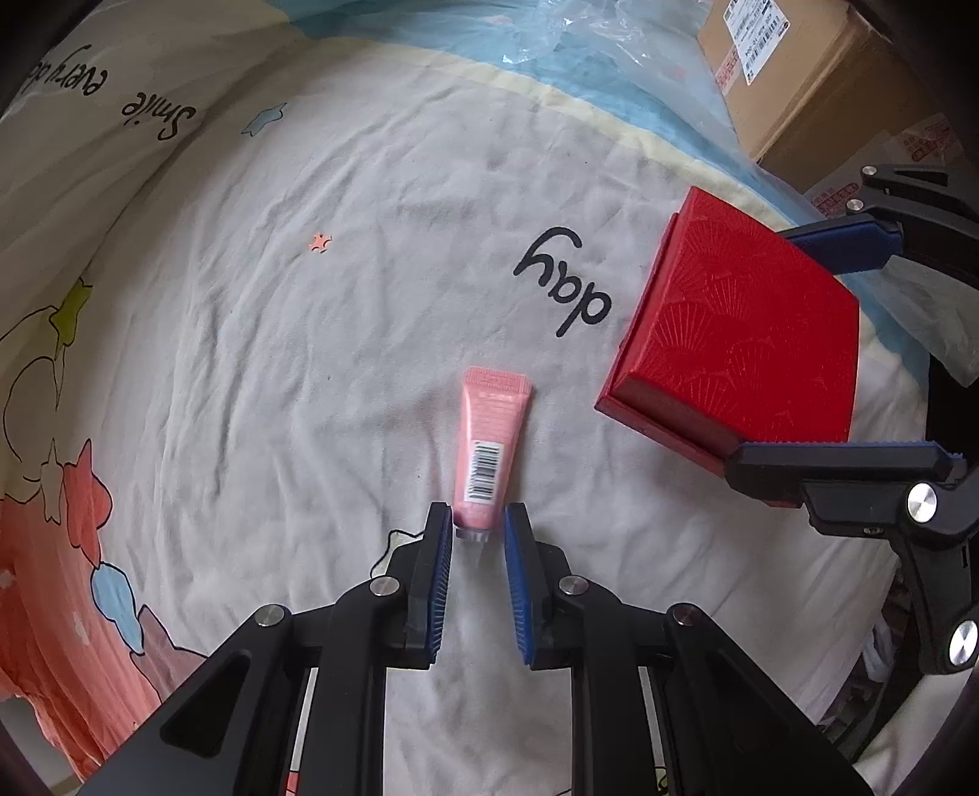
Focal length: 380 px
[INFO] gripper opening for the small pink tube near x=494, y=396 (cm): 2.2
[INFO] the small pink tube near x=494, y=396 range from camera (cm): 15.1
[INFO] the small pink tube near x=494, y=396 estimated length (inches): 2.7
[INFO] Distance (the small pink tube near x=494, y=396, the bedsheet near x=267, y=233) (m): 0.155
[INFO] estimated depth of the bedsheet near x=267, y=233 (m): 0.167
